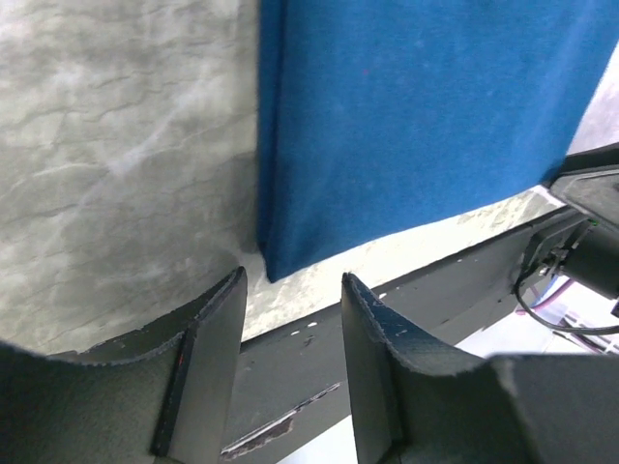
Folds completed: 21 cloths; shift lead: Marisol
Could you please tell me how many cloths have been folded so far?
So far, 21 cloths have been folded.

Determine the distance from the spot located at (416, 116) to pixel (34, 304). In cm, please.
14.6 centimeters.

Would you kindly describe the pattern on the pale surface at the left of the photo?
Marble-like, with brownish veins

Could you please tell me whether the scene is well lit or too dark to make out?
Well lit

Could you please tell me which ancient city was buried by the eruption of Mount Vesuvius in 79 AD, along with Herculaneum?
The city of Pompeii was buried along with Herculaneum.

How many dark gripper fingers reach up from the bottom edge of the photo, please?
Two

